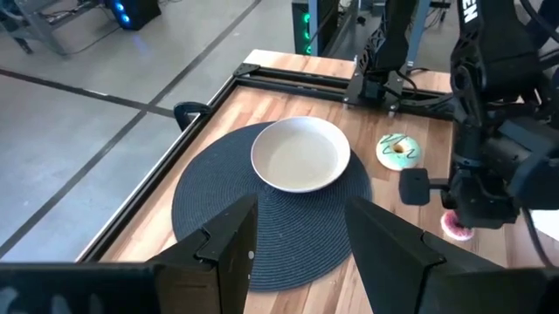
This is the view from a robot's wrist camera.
Q: Camera distance of the spot at pixel (21, 208)? Report lengths in centimetres. Use a full sentence.
A: By my estimate, the spot at pixel (21, 208) is 162 cm from the camera.
Q: How far is the spot at pixel (140, 132) from where the picture was taken? Report lengths in centimetres. Use a full sentence.
A: The distance between the lens and the spot at pixel (140, 132) is 200 cm.
Q: Please give distance of the spot at pixel (21, 208) from the spot at pixel (156, 31). Report lengths in centimetres. Use a full sentence.
A: The estimated distance from the spot at pixel (156, 31) to the spot at pixel (21, 208) is 225 cm.
Q: How far away does the spot at pixel (376, 163) sit from the point where this was shot? Report lengths in centimetres. Tell me briefly.
A: The spot at pixel (376, 163) sits 58 cm from the camera.
